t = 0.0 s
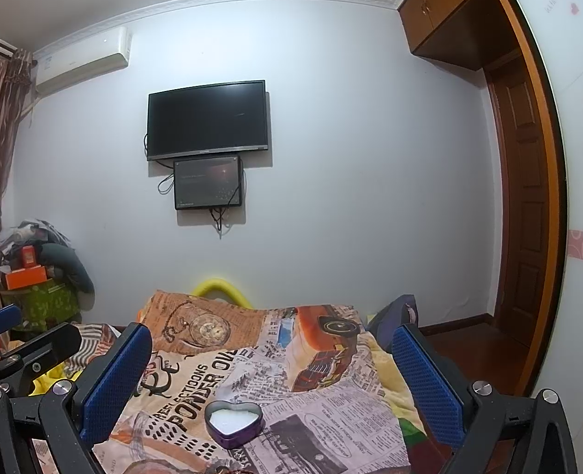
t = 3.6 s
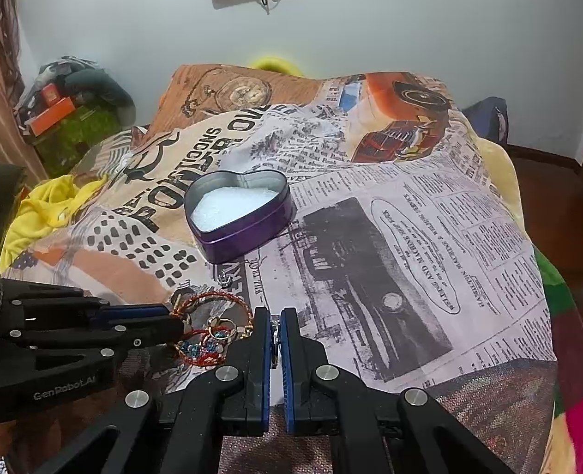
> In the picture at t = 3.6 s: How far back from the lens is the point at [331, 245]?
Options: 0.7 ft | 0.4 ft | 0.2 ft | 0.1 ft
0.7 ft
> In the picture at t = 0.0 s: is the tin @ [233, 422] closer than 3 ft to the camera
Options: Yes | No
Yes
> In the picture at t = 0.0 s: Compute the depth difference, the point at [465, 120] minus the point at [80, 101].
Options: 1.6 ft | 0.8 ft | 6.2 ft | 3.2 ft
0.8 ft
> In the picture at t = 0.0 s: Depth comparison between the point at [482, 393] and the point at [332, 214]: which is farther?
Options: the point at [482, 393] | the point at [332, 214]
the point at [332, 214]
